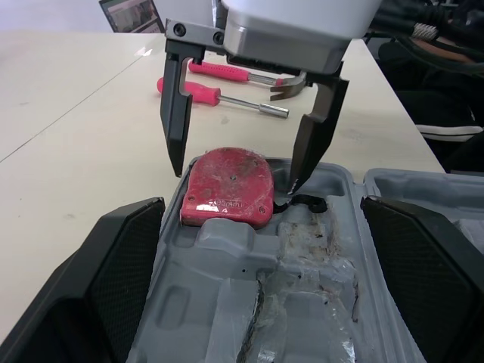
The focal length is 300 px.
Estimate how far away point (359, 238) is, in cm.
17.5
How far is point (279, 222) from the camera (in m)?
0.193
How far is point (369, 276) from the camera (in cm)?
15.5
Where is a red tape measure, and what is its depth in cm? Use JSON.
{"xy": [226, 189], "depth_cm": 19.7}
